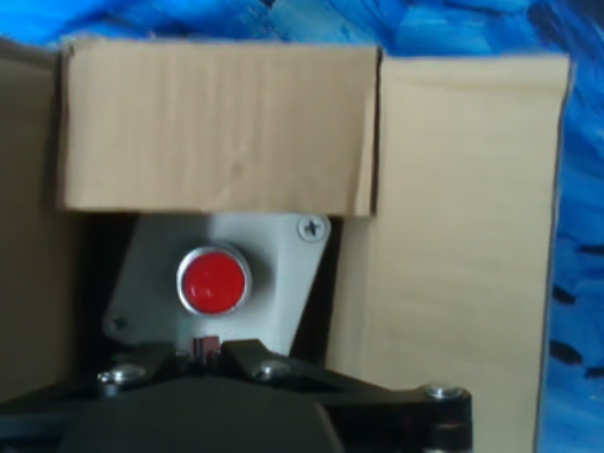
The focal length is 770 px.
Question: To grasp the red button, what opening width is needed in cm?
Answer: 2.4cm

Question: In this picture, how far from the camera is the red button in cm?
Answer: 28.8cm

